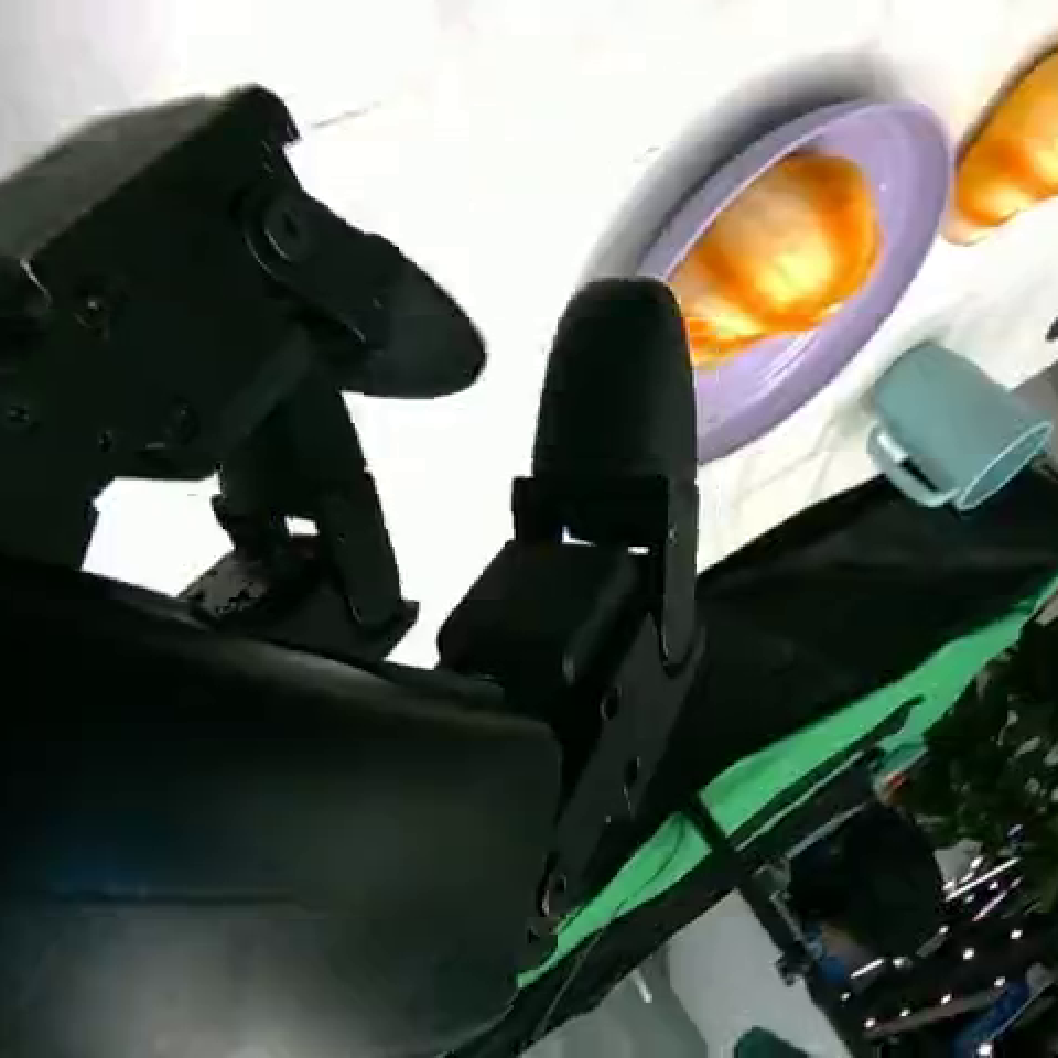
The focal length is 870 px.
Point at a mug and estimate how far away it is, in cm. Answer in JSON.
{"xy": [968, 435], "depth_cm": 55.6}
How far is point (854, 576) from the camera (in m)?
1.066
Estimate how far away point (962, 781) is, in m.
3.639
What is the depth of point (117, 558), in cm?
30.2
